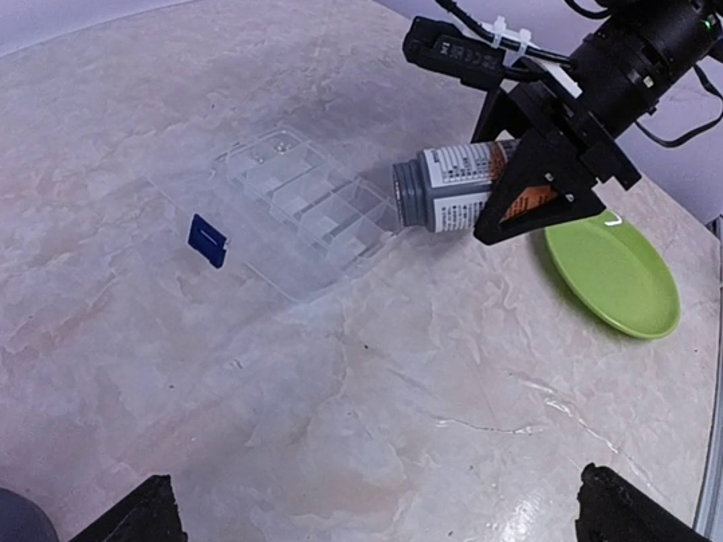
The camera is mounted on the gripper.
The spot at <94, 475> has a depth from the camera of 178 millimetres.
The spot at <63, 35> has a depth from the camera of 386 millimetres.
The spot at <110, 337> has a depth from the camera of 222 millimetres.
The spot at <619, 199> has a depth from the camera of 477 millimetres.
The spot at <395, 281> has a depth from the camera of 303 millimetres.
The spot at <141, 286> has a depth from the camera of 247 millimetres.
